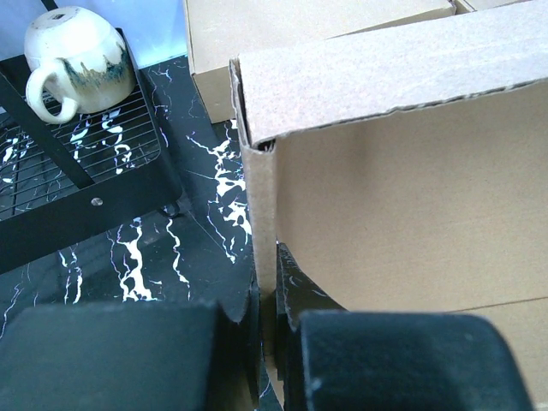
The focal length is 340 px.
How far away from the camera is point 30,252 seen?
263mm

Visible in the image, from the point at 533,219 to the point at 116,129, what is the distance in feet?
1.301

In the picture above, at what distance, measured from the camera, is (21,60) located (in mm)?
402

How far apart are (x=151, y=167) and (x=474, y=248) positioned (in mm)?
224

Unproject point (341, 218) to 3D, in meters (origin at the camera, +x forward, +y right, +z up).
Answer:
(0.165, 0.033, -0.005)

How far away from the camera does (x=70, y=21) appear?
1.094 ft

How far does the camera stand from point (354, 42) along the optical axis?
0.103 meters

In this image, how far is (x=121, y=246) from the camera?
298mm

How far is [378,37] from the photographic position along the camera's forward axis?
103 millimetres

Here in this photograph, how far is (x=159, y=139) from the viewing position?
279 millimetres

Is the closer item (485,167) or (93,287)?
(485,167)

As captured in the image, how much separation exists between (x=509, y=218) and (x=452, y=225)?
0.031 m

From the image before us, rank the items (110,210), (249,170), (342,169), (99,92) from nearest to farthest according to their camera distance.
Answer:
(249,170), (342,169), (110,210), (99,92)

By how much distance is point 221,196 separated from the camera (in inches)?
12.22

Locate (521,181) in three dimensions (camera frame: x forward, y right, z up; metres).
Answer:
(0.164, 0.123, 0.013)

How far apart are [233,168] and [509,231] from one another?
0.751ft

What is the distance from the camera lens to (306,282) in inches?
3.70

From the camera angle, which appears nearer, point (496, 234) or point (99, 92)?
point (496, 234)

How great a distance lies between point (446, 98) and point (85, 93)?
38.8 centimetres

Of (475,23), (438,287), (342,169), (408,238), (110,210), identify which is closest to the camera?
(475,23)

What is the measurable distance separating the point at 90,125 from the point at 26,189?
100 mm

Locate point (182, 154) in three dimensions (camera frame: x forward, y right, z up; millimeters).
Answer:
(347, -96, 56)

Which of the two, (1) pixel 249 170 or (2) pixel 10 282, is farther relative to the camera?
(2) pixel 10 282
